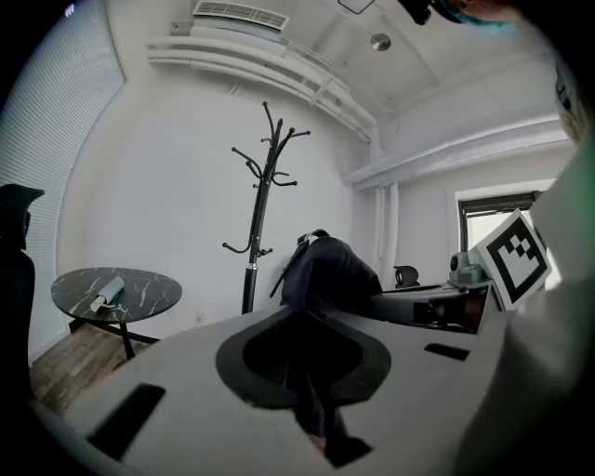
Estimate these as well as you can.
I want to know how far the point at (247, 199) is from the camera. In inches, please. 45.7
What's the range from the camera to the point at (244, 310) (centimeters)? 54.9
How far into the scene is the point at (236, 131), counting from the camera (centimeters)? 109.9
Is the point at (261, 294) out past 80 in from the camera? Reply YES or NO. NO
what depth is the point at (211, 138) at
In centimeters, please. 100.0
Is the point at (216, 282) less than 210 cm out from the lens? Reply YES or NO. YES
